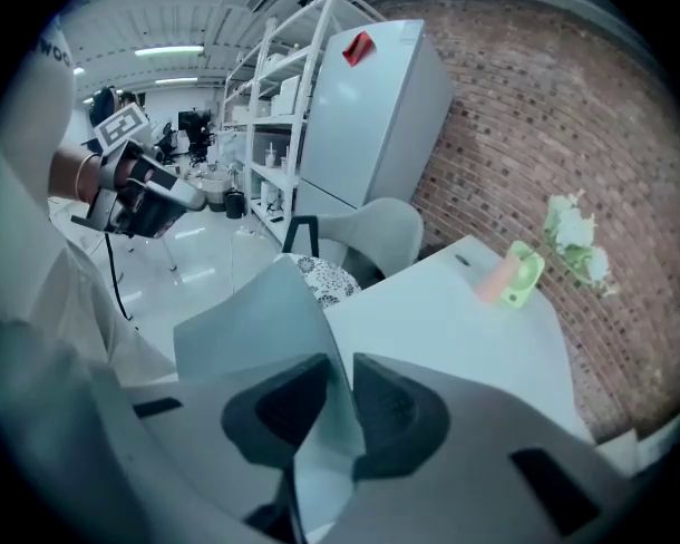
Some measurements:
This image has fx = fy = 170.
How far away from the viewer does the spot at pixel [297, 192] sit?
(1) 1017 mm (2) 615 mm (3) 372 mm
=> 1
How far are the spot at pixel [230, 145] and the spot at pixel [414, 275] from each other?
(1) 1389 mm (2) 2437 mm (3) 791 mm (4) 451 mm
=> 2
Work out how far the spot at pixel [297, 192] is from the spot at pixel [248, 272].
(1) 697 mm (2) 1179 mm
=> 1
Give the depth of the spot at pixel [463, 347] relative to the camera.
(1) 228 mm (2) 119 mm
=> 1
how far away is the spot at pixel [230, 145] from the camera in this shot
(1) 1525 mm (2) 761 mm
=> 1
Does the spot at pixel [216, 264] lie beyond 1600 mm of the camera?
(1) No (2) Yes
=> 1
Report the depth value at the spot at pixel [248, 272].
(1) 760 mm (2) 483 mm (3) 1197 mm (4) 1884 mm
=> 3
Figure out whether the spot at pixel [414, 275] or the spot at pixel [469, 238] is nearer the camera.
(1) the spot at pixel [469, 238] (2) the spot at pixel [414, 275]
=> 2
